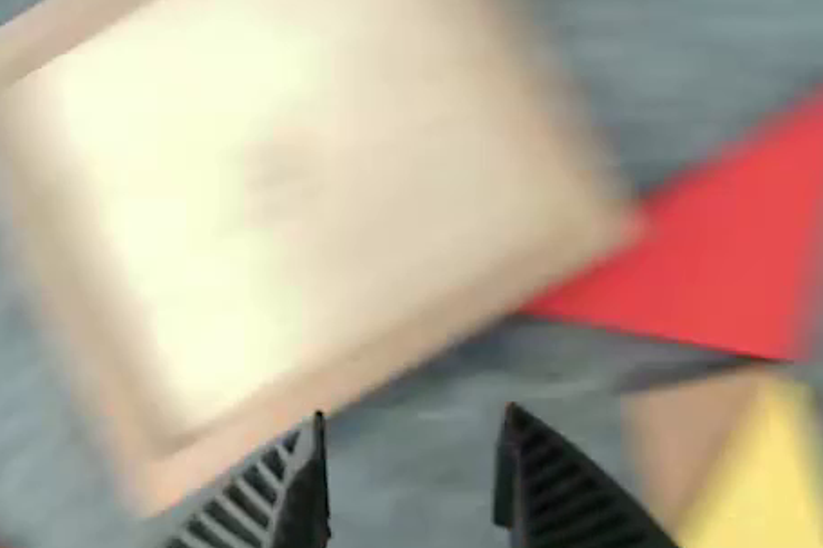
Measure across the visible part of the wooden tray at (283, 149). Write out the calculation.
Real span: about 13.5 cm
Edge pixels: (37, 288), (518, 18)
Span in pixels = sqrt((518 - 37)^2 + (288 - 18)^2) = 552 px
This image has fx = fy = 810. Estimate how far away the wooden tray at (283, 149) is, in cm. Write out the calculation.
Depth = focal length * real span / span in pixels = 810 * 13.5 / 552 = 19.8 cm
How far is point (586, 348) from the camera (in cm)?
19.3
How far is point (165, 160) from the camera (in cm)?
20.2
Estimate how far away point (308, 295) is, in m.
0.197
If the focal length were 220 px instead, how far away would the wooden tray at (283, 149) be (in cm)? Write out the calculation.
Depth = focal length * real span / span in pixels = 220 * 13.5 / 552 = 5.4 cm
